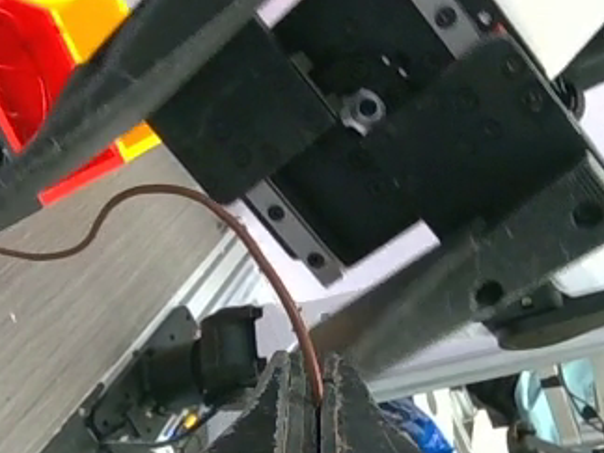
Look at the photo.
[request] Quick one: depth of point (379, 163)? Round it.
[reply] Approx. 21 centimetres
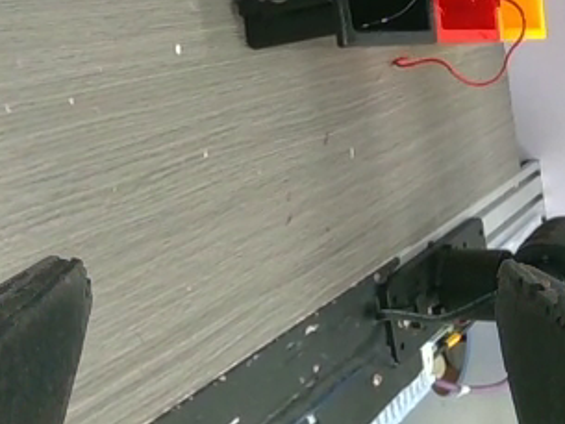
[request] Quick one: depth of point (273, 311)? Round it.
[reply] Approx. 47 centimetres
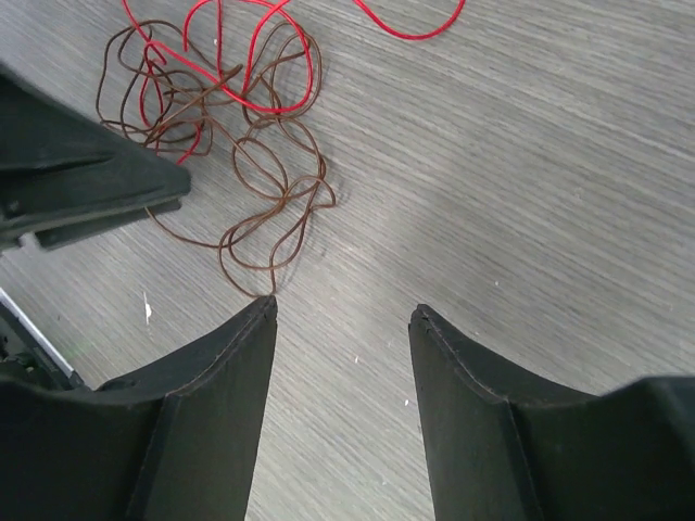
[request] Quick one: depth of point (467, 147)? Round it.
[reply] Approx. 20 centimetres
